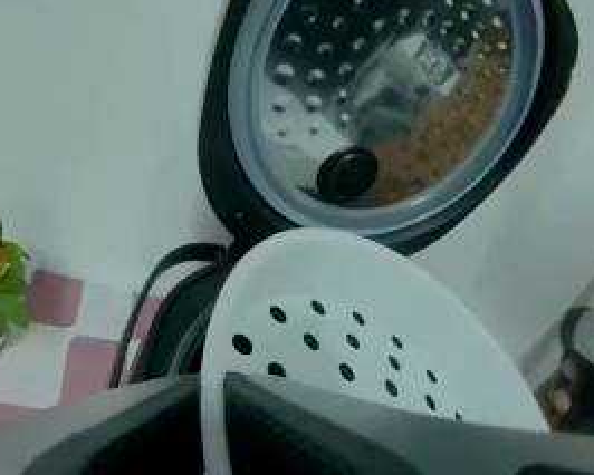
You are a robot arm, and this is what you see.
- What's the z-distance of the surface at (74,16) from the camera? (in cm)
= 21
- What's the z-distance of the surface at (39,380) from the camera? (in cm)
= 24
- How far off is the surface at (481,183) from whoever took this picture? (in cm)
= 28
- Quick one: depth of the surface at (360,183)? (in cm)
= 26
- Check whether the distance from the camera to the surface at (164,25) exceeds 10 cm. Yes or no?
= Yes.
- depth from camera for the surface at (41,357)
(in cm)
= 26
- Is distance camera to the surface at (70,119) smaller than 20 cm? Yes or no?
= No.
